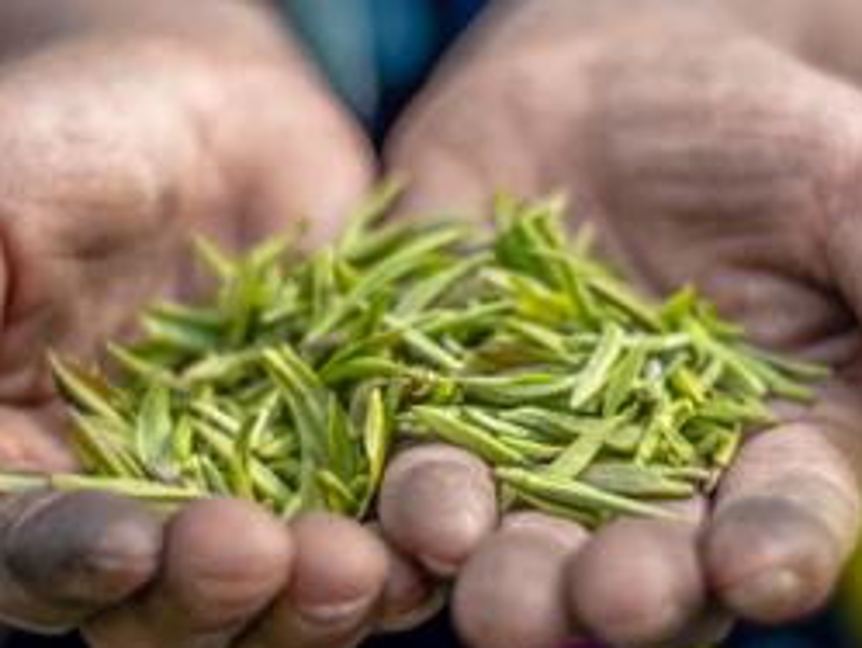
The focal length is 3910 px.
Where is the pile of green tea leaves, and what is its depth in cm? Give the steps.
Pixel: (424, 375)
Endpoints: (57, 382), (818, 369)
Apparent size = √((818 - 57)² + (382 - 369)²) = 761 px
True size ≈ 12.0 cm
Distance = focal length · true size / apparent size = 3910 · 12.0 / 761 = 61.7 cm
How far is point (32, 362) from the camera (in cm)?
61.3
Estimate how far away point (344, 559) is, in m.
0.53
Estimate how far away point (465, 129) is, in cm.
68.0
